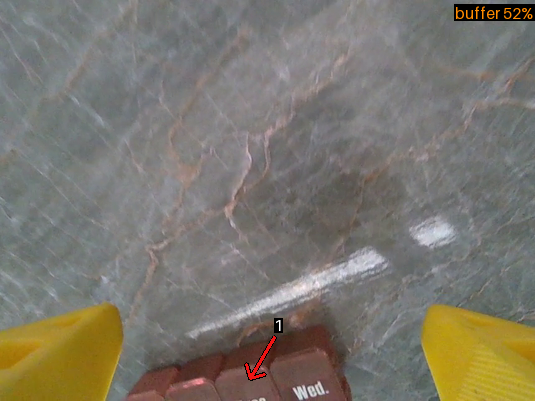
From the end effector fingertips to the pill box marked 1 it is 78 mm.
